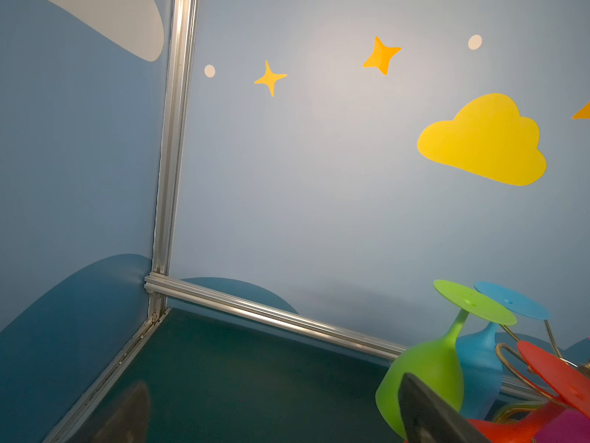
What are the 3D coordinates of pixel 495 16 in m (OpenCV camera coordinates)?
(0.323, -0.310, 0.478)

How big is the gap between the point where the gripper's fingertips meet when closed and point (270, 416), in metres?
0.42

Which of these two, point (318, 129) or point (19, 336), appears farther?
point (318, 129)

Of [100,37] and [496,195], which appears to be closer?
[100,37]

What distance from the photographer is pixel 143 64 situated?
41.3 cm

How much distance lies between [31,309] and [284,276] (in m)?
0.45

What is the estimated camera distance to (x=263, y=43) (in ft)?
1.59

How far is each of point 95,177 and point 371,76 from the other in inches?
19.60

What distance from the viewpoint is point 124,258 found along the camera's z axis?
1.522 feet

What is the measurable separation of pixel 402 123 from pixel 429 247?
0.842ft

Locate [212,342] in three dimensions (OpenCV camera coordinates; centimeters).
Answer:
(-18.3, 24.8, 51.1)

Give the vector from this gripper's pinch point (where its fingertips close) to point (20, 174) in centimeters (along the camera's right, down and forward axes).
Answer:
(-29.5, -11.0, 16.5)

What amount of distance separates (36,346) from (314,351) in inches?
20.32

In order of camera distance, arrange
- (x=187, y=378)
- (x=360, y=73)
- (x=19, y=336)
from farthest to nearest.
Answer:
(x=360, y=73)
(x=187, y=378)
(x=19, y=336)

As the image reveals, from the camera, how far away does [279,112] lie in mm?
512

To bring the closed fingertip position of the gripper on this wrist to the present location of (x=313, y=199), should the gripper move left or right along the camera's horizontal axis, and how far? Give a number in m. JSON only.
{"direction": "right", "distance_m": 0.047}

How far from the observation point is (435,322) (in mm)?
634

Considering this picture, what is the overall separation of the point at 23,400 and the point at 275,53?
25.53 inches

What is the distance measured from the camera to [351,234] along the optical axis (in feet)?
1.89

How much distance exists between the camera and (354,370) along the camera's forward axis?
22.53 inches

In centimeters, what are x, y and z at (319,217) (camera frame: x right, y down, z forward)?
(5.2, -0.4, 56.5)

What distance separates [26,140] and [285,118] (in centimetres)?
39.2

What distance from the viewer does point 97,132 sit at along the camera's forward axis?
13.71 inches

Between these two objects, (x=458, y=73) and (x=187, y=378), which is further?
(x=458, y=73)

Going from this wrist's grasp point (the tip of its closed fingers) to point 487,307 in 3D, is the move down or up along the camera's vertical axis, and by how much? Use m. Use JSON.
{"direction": "down", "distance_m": 0.025}

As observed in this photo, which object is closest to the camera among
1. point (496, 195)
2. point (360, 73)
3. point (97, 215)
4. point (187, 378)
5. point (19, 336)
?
point (19, 336)

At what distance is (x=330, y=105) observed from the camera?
0.51 m
